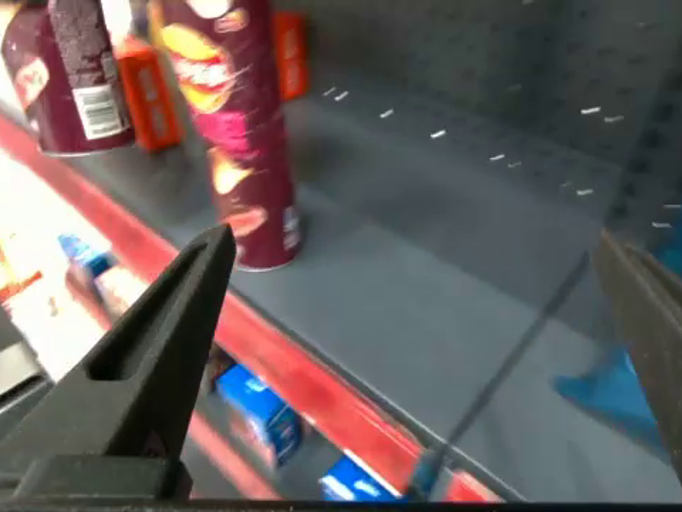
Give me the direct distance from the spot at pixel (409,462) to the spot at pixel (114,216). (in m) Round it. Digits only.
0.35
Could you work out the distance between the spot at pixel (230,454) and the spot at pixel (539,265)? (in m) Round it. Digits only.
0.53
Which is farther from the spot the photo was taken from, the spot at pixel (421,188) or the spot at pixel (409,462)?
spot at pixel (421,188)
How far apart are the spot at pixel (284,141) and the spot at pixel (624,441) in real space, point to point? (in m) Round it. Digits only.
0.29
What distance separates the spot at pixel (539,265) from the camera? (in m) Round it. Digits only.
0.38
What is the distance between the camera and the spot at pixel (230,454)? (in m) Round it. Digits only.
0.68
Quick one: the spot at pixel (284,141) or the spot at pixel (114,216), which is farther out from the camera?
spot at pixel (114,216)
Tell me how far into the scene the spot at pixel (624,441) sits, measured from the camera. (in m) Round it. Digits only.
0.26
